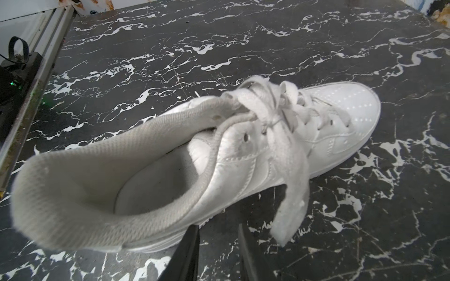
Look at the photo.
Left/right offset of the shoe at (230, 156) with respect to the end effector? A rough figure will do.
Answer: Right: 5 mm.
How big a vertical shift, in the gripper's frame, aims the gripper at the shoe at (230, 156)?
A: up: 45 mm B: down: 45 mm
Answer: A
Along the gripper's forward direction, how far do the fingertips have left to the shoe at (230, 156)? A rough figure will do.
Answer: 8 mm.
